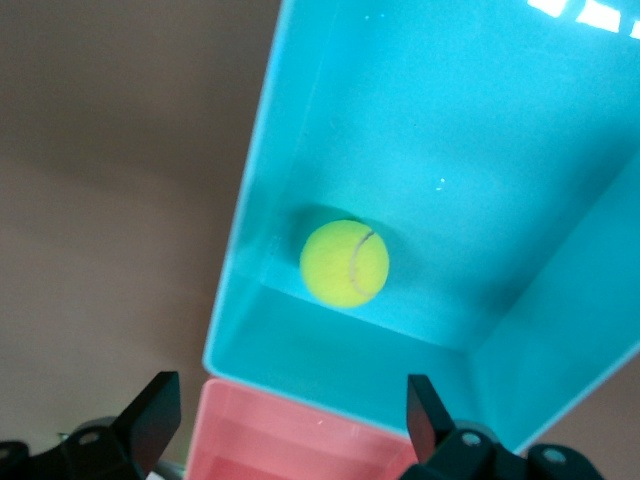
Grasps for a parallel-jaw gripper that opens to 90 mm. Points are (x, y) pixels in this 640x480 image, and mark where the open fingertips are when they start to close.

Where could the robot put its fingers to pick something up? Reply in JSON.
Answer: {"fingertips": [[292, 255], [398, 263]]}

